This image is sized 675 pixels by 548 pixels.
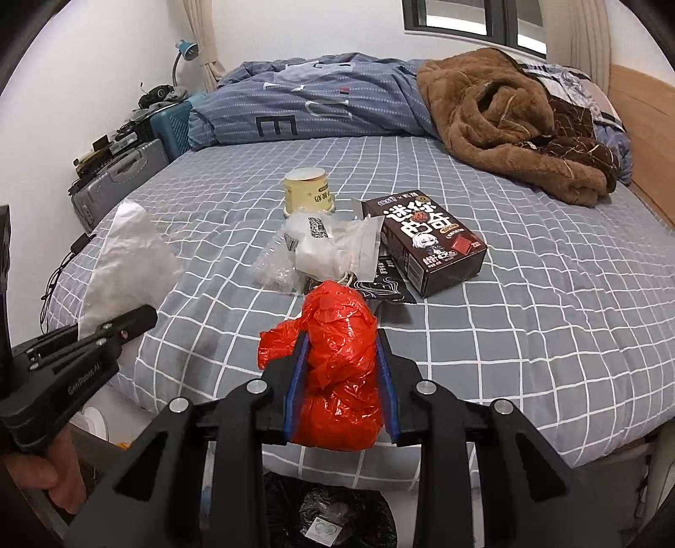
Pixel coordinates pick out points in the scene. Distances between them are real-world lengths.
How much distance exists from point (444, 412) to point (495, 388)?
0.185m

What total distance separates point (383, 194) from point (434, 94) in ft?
1.607

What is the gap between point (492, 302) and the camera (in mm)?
266

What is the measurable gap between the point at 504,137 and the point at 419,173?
0.290 meters

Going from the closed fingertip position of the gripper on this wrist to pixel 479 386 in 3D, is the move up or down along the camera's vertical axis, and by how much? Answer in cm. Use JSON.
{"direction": "down", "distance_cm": 6.4}

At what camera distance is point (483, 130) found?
0.548 metres

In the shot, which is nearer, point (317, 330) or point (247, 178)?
point (317, 330)

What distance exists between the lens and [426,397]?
68 mm

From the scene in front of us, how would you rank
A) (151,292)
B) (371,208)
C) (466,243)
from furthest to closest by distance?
(371,208) > (466,243) > (151,292)

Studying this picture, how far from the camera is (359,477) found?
0.570ft

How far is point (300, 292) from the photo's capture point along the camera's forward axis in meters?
0.299

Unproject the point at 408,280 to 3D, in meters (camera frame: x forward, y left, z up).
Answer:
(0.300, -0.076, -0.007)

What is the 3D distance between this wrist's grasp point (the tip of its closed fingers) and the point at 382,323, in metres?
0.130

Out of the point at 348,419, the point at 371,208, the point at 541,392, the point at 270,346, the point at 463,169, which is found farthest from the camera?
the point at 463,169

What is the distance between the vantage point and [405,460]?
0.562 feet

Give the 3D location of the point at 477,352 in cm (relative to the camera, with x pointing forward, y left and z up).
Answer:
(21.9, -12.9, -7.5)

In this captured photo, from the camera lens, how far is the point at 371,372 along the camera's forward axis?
0.099 m

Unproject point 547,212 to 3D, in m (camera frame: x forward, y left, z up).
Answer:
(0.401, -0.417, 0.127)

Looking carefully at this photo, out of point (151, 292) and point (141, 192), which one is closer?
point (151, 292)

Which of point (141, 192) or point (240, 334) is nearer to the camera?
point (240, 334)

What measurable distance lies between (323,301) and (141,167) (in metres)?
1.114

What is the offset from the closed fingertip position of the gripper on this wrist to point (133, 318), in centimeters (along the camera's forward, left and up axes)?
(0.2, 14.3, 0.7)

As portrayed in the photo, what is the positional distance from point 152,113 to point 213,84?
36.3cm

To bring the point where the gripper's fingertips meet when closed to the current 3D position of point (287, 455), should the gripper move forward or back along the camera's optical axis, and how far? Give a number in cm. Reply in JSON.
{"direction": "forward", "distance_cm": 5.4}

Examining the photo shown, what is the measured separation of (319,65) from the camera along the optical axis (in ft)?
2.586

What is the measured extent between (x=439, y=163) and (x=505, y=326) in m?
0.504

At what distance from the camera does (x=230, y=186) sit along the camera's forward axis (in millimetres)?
561
